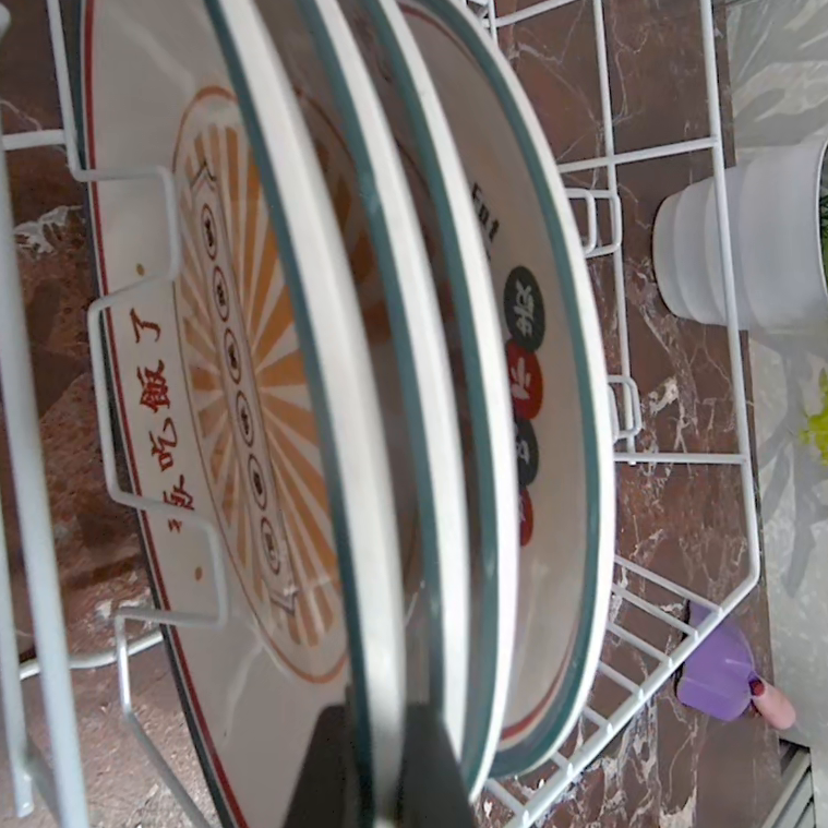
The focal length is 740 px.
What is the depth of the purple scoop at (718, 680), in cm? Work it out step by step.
Real size ≈ 6.7 cm
Edges: (705, 712), (741, 629)
Size in the image = √((741 − 705)² + (712 − 629)²) = 90 px
Depth = focal length × real size ÷ size in the image = 740 × 6.7 ÷ 90 = 55.1 cm
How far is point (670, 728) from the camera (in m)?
0.53
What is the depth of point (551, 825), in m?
0.42
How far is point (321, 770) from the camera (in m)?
0.08
